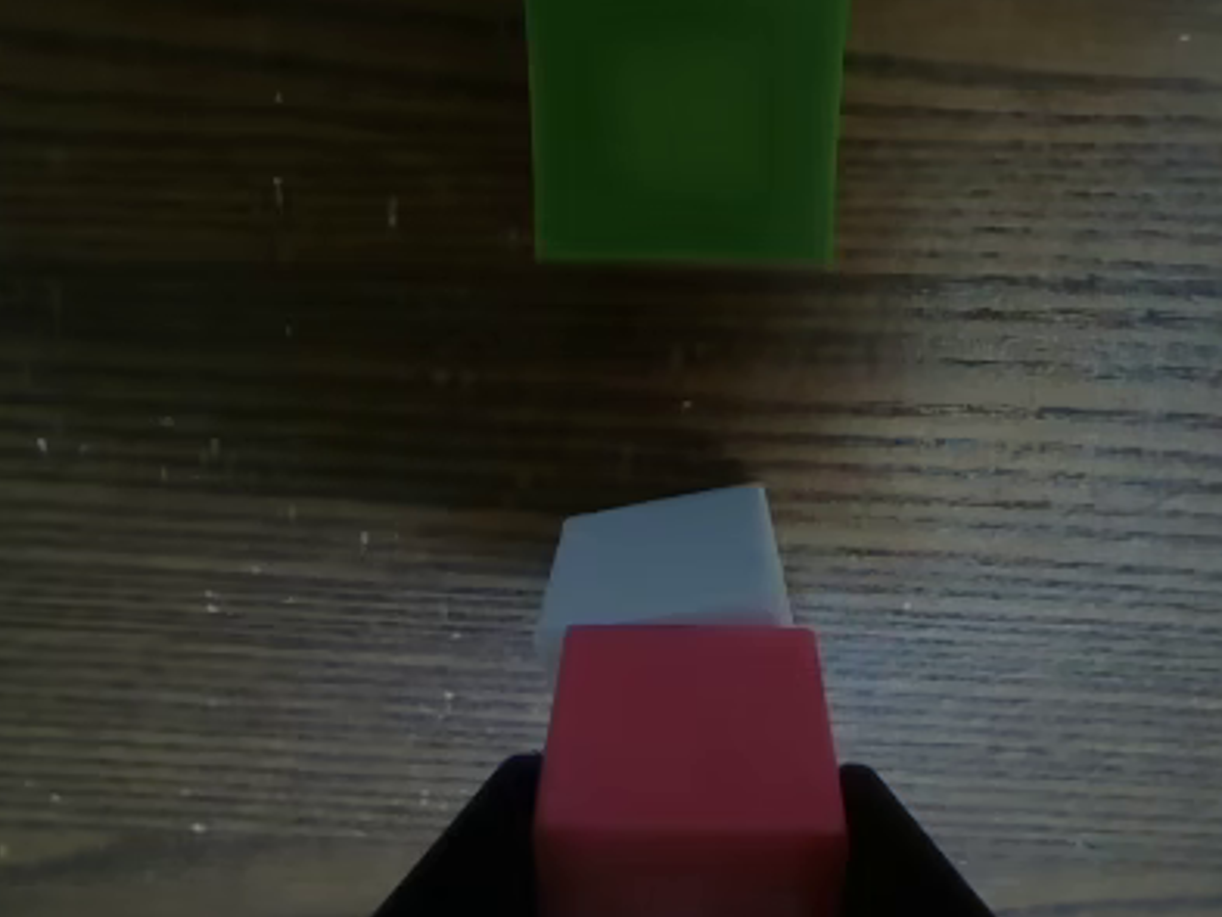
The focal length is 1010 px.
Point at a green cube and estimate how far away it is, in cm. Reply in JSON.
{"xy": [685, 29], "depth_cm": 7.9}
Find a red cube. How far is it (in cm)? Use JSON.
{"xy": [691, 834], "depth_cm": 7.9}
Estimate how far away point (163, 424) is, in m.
0.12
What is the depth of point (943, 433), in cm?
12.2
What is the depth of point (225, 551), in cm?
13.2
